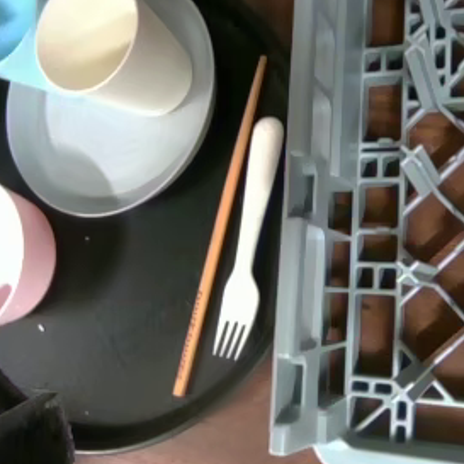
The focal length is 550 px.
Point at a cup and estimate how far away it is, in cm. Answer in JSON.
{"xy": [82, 29], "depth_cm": 36.3}
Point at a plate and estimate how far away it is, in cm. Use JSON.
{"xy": [101, 155], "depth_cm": 42.4}
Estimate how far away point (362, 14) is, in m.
0.35
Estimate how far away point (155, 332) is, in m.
0.39
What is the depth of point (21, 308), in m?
0.40
